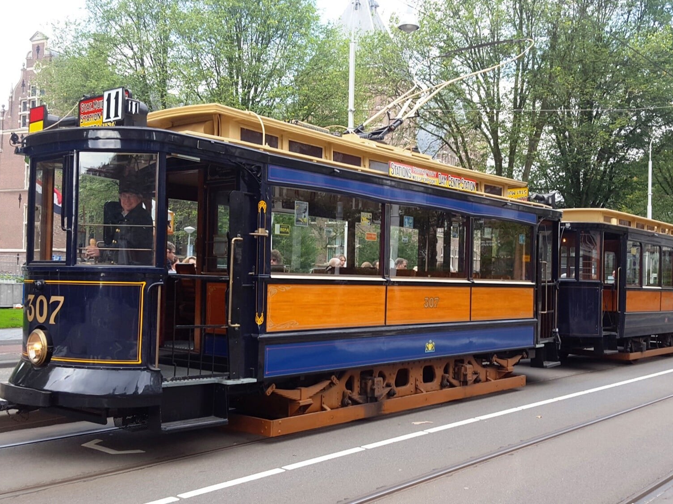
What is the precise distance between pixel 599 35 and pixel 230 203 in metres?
22.7

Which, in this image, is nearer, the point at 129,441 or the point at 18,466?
the point at 18,466

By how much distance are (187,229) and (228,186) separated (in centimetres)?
69

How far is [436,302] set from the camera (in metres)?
9.68

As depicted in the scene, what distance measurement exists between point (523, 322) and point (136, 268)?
286 inches

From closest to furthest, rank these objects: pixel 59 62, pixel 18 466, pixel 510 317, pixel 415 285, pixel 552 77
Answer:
pixel 18 466
pixel 415 285
pixel 510 317
pixel 552 77
pixel 59 62

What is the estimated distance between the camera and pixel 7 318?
70.7 feet

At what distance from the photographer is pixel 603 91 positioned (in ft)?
84.2

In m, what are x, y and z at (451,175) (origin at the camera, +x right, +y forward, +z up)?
(1.63, 10.26, 1.09)

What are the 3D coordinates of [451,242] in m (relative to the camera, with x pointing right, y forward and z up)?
(1.59, 9.99, 0.13)

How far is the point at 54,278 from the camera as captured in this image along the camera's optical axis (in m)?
6.42

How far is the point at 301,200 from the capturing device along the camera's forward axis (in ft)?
25.3

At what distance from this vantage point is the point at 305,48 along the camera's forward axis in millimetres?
27833

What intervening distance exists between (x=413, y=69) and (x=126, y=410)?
868 inches

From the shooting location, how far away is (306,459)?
683cm

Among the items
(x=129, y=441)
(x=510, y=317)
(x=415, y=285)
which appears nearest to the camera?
(x=129, y=441)

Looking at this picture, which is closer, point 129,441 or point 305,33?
point 129,441

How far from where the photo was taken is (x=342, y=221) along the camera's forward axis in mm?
8189

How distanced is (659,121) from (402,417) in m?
23.5

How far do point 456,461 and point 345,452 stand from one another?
3.54 feet

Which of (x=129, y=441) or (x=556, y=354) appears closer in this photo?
(x=129, y=441)

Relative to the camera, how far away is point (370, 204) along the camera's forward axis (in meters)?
8.58

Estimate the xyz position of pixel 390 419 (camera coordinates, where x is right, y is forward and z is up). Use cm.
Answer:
(67, 904, -210)
